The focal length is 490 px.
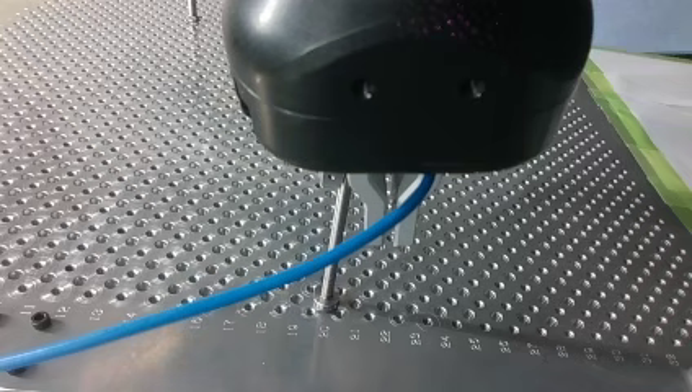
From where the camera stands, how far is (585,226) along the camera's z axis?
17.53 inches

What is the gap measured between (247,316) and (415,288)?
0.395ft

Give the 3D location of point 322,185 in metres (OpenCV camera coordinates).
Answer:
(-0.026, -0.023, 0.436)

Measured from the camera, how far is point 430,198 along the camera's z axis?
1.467 ft

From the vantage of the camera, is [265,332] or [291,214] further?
[291,214]

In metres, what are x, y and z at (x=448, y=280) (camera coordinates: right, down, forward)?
(0.072, 0.051, 0.371)

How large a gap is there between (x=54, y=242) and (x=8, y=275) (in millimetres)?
36

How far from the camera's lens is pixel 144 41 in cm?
61.2

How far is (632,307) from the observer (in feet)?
1.224

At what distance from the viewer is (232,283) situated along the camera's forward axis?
33.8 cm

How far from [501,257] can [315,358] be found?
0.592ft

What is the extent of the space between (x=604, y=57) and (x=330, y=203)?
63.6 cm

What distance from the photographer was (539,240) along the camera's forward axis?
41.9 centimetres

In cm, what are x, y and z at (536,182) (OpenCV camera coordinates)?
(18.2, -2.9, 48.9)

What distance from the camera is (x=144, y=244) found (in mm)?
354

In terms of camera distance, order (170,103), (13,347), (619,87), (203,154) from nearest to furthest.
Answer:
(13,347)
(203,154)
(170,103)
(619,87)

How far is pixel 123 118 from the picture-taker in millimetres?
475

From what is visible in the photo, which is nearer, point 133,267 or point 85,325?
point 85,325

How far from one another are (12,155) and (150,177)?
114 mm

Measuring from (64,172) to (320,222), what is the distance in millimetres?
211

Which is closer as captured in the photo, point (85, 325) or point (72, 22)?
point (85, 325)

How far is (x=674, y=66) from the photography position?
0.841 m

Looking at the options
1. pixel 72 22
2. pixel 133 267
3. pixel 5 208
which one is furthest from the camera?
pixel 72 22
